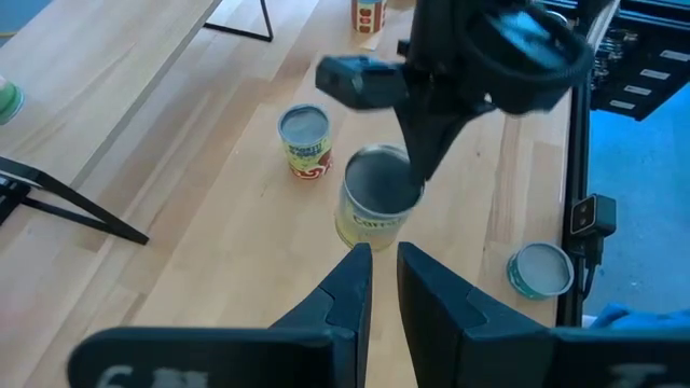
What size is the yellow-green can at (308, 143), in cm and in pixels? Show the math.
Real size ≈ 10.0 cm
Edges: (297, 105), (319, 176)
Size in the image = √((319 - 297)² + (176 - 105)²) = 74 px
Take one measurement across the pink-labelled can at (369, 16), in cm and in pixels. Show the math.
Real size ≈ 5.6 cm
Edges: (352, 16), (384, 16)
Size in the image = 384 - 352 = 32 px
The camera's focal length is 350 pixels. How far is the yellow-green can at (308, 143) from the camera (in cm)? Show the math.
Depth = focal length · real size / size in the image = 350 · 10.0 / 74 = 47.3 cm
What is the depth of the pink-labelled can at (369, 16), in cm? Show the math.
Depth = focal length · real size / size in the image = 350 · 5.6 / 32 = 61.2 cm
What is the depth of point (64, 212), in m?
0.47
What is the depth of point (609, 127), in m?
1.55
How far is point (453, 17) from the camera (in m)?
0.21
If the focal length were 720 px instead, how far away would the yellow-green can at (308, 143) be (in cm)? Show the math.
Depth = focal length · real size / size in the image = 720 · 10.0 / 74 = 97.3 cm
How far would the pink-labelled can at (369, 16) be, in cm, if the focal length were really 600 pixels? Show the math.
Depth = focal length · real size / size in the image = 600 · 5.6 / 32 = 105.0 cm
